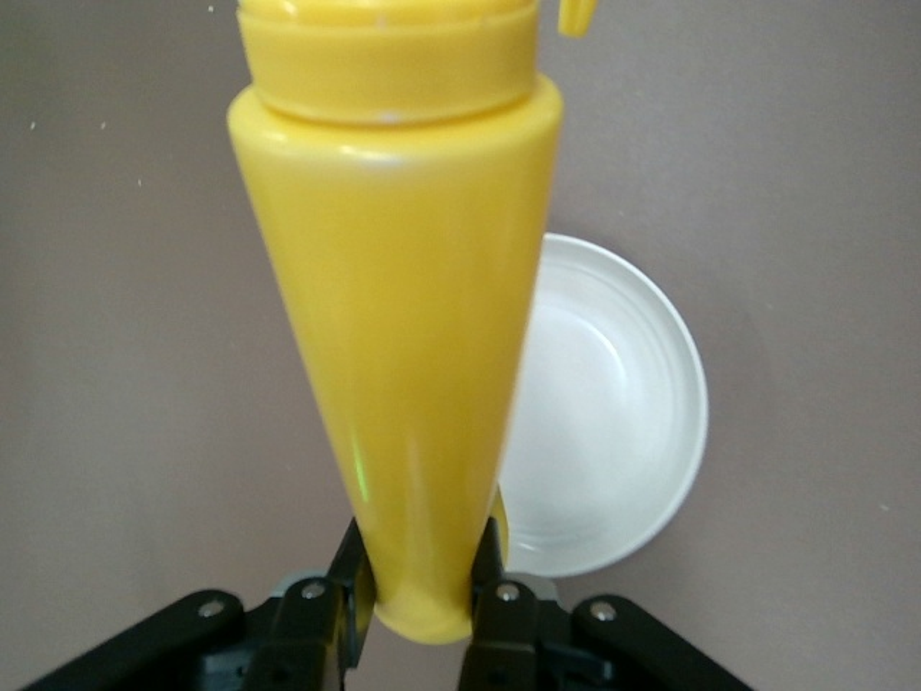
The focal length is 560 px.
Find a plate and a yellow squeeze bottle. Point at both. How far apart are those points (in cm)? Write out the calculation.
Plate: pixel (609, 413), depth ~ 32.7 cm
Yellow squeeze bottle: pixel (395, 123), depth ~ 6.2 cm
Gap across the image ~ 11.3 cm
Depth gap = 32.7 - 6.2 = 26.5 cm
Total distance = sqrt(gap across the image**2 + depth gap**2) = sqrt(11.3**2 + 26.5**2) = 28.8 cm
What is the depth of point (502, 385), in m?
0.171
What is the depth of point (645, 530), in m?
0.304
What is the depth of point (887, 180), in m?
0.294
